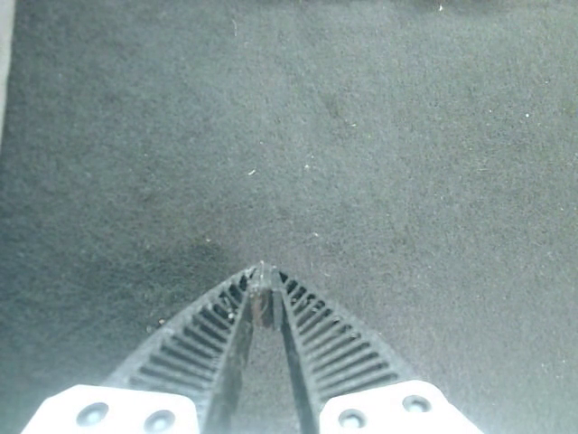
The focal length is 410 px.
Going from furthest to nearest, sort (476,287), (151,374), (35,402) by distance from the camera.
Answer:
(476,287) > (35,402) > (151,374)

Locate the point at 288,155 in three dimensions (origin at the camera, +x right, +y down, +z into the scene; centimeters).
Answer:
(-0.5, -2.6, 17.1)

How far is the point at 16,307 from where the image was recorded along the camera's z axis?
0.136m

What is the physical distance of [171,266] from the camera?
151 mm

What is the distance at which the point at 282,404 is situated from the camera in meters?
0.152

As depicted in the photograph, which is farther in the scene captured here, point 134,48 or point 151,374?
point 134,48

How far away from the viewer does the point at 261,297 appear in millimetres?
121

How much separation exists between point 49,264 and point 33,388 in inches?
1.59

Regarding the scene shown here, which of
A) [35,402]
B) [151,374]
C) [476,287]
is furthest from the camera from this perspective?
[476,287]

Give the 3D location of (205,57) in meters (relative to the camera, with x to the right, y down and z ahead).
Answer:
(-0.039, -0.066, 0.169)

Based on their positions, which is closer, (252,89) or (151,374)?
(151,374)

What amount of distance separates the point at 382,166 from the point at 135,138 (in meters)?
0.103

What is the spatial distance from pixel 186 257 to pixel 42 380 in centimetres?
6.0

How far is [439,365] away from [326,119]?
11.5cm

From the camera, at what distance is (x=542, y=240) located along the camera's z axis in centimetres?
19.6

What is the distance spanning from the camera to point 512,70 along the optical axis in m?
0.210

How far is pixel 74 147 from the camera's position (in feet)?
0.493

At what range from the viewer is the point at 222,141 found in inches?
6.48

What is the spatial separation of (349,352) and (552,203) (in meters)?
0.160

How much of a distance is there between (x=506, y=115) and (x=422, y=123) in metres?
0.048

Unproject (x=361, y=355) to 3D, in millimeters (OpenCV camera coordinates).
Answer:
(14, 31, 93)

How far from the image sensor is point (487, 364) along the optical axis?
0.176m

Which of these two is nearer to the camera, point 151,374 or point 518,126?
point 151,374
